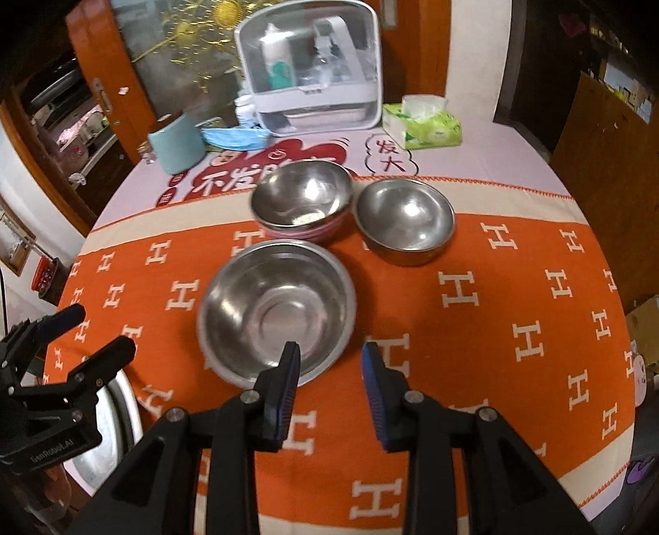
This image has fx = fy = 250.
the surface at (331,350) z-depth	19.8 centimeters
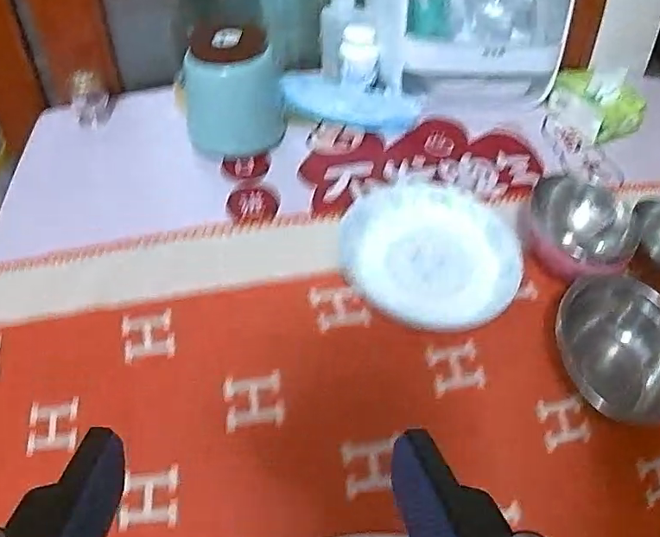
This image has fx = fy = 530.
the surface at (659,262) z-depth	46.7 centimeters
